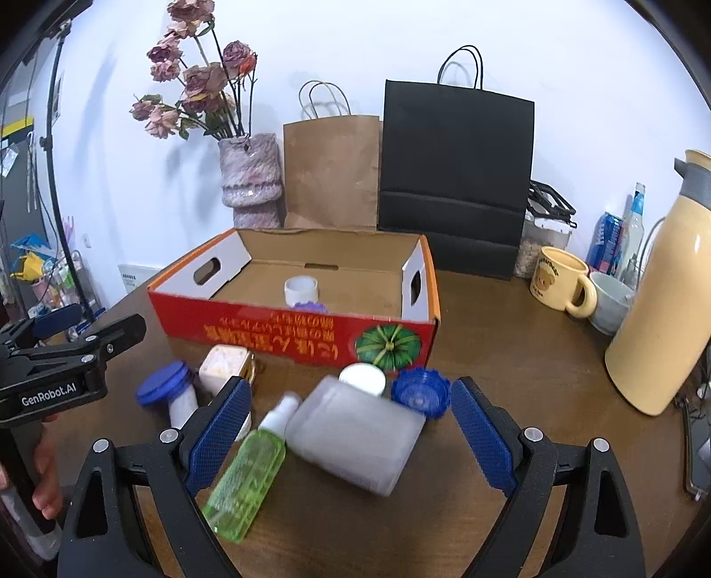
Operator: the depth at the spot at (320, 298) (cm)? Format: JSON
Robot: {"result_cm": 37.1}
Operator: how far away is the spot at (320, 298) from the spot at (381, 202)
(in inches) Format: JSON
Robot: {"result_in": 7.6}
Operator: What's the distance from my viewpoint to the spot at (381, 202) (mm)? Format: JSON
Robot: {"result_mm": 431}
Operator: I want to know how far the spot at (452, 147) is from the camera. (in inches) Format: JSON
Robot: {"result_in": 14.0}
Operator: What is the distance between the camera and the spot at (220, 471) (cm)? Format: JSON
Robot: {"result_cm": 16.2}
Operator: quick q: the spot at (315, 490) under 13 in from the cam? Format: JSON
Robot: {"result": true}
